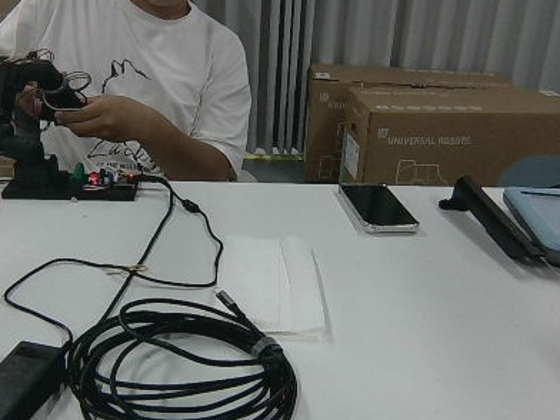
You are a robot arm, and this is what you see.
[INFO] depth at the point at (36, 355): 59 centimeters
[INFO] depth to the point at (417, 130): 259 centimeters
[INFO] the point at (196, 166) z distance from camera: 129 centimeters
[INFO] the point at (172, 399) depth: 58 centimeters
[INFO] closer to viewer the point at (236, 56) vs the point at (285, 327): the point at (285, 327)
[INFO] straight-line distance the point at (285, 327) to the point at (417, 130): 201 centimeters
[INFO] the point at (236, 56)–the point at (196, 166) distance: 28 centimeters
